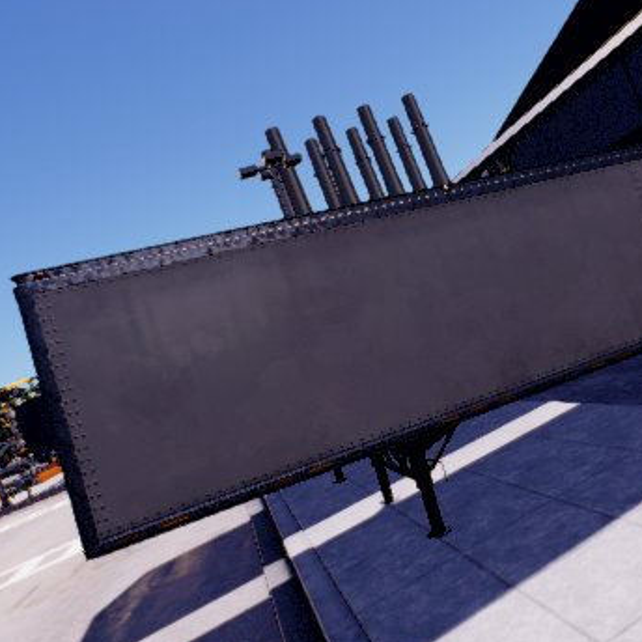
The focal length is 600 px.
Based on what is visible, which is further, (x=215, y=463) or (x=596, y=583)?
(x=215, y=463)

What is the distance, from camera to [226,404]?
21.9 ft

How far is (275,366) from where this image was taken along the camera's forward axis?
6.79 m

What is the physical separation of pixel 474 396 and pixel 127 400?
12.5 feet

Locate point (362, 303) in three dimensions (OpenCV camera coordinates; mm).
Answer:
(525, -218, 7021)

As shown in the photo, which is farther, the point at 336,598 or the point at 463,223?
the point at 463,223

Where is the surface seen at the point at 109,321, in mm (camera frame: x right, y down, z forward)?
(-2085, -11, 6589)

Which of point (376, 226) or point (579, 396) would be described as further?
point (579, 396)

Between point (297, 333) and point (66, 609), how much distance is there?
9.11 metres

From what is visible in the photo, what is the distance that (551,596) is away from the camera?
4732 millimetres

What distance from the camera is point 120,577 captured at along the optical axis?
13377 millimetres

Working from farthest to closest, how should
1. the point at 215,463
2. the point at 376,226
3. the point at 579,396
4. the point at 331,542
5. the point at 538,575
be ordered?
the point at 579,396 → the point at 331,542 → the point at 376,226 → the point at 215,463 → the point at 538,575

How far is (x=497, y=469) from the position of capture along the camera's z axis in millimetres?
8424

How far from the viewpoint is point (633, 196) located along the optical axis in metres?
7.79

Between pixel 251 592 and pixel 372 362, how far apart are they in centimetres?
417

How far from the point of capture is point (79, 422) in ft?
21.2

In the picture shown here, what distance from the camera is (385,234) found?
23.5ft

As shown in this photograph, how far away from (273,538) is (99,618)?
3068mm

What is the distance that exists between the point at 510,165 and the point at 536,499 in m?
19.7

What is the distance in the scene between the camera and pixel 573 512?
5979mm

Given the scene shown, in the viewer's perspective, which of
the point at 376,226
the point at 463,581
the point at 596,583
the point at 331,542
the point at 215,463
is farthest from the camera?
the point at 331,542

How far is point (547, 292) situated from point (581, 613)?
4153mm

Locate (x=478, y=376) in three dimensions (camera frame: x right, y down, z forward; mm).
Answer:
(1955, 672, 7154)
